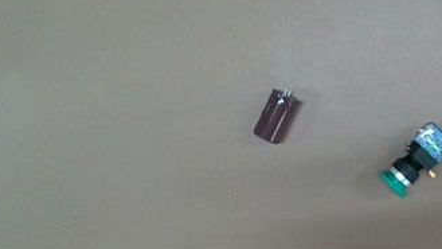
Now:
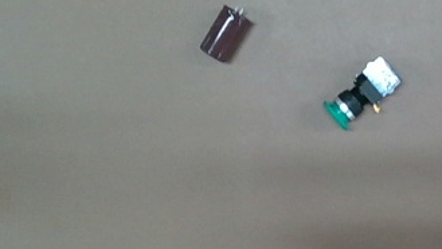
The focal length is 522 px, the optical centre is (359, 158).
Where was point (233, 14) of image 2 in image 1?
[282, 97]
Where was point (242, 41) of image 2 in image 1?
[292, 120]
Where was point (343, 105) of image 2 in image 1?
[398, 174]
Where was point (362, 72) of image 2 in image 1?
[414, 139]
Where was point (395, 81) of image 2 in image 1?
out of view
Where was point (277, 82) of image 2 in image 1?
[330, 156]
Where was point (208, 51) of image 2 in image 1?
[261, 134]
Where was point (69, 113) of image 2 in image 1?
[132, 206]
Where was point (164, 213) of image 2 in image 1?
out of view
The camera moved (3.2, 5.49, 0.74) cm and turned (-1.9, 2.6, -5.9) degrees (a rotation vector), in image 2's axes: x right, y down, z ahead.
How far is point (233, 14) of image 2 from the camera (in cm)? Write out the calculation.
Same point in image 1: (282, 97)
Lens distortion: small
Without the rotation = (282, 97) rotated by (1.9, -2.6, 5.9) degrees = (265, 70)
Shift in y = 70 − 14 = 56 px
Pixels from centre = 70 − 158 = -88 px
Depth = (focal length × move down − pixels from centre × move ahead) ÷ shift = (522 × 5.49 − (-88) × 0.74) ÷ 56 = (2865.78 − (-65.12)) ÷ 56 = 2930.9 ÷ 56 = 52.3 cm
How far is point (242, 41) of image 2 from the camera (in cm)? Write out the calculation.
Same point in image 1: (292, 120)
Lens distortion: small
Without the rotation = (292, 120) rotated by (1.9, -2.6, 5.9) degrees = (273, 94)
Shift in y = 94 − 41 = 53 px
Pixels from centre = 94 − 158 = -64 px
Depth = (focal length × move down − pixels from centre × move ahead) ÷ shift = (522 × 5.49 − (-64) × 0.74) ÷ 53 = (2865.78 − (-47.36)) ÷ 53 = 2913.14 ÷ 53 = 55.0 cm
